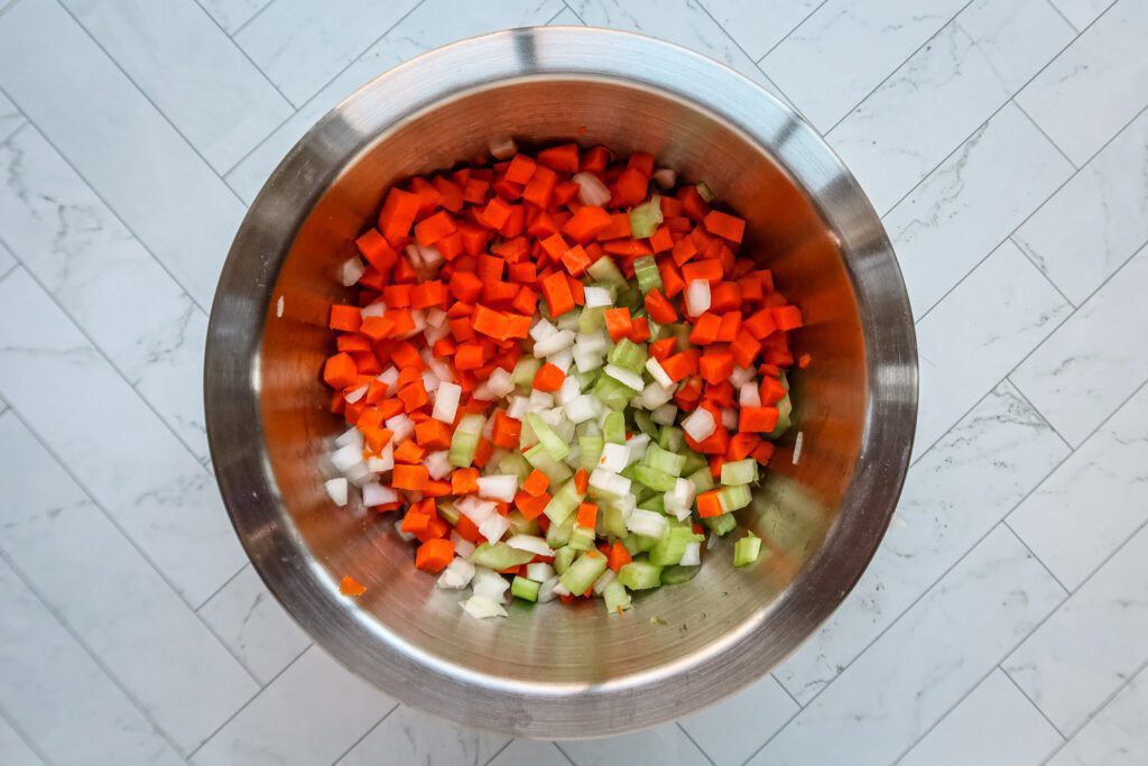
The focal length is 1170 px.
What's the pile of chopped vegetables at (557, 376)'s width?
About 200 mm.
the bowl rim at (256, 296), width
260 mm
how wide the stainless steel mixing bowl at (366, 544) is?
About 262 mm, judging by the image.
How far away from the viewer does the bowl rim at (256, 296) sit?
Estimated at 427 mm.
From the camera, how far is the pile of chopped vegetables at (557, 376)?
It's 475 mm away.
